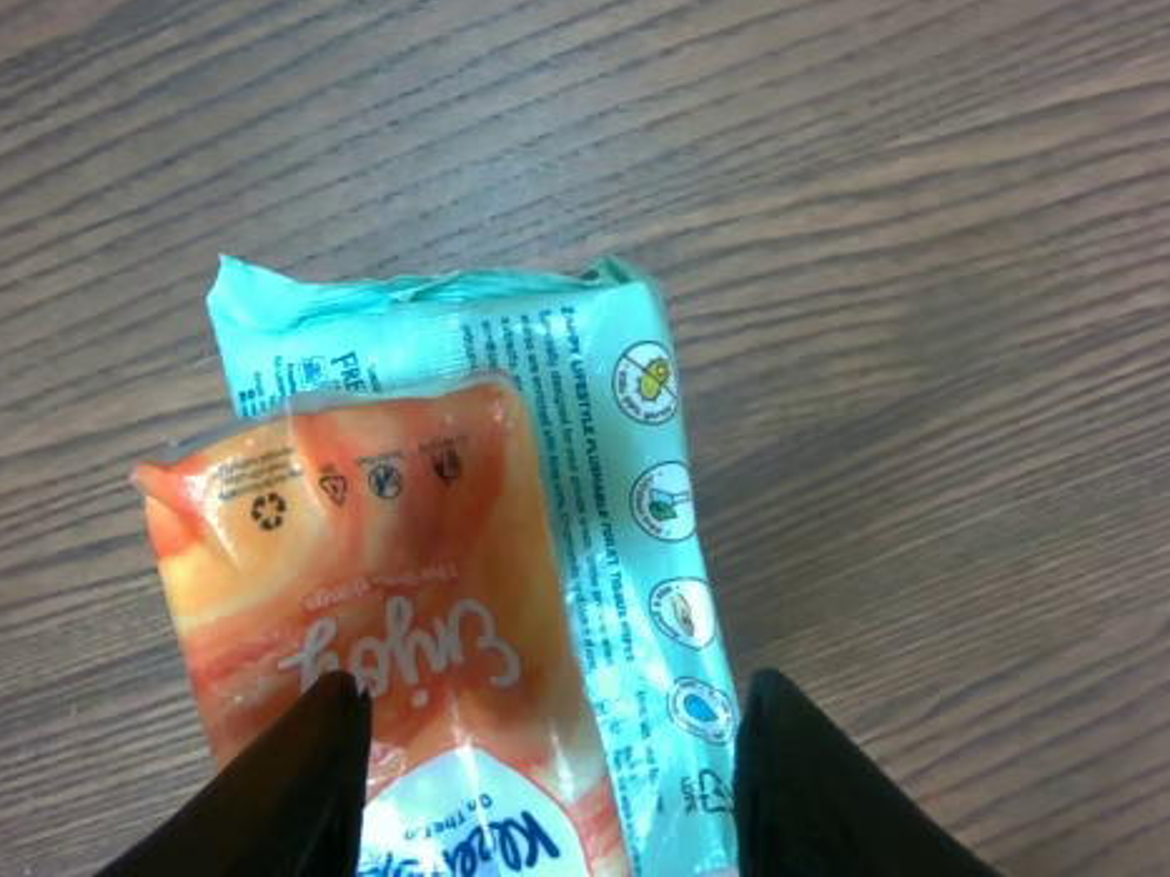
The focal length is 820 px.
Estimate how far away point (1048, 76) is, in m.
0.241
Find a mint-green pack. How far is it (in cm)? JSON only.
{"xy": [569, 334], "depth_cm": 12.2}
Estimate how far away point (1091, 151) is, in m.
0.243
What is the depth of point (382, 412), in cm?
10.5
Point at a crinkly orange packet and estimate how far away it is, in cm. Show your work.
Pixel: (352, 529)
Endpoints: (198, 700), (565, 619)
Size in pixels = sqrt((565 - 198)**2 + (700 - 619)**2) = 376 px
Physical size ~ 4.9 cm
Distance = focal length * physical size / size in pixels = 820 * 4.9 / 376 = 10.7 cm
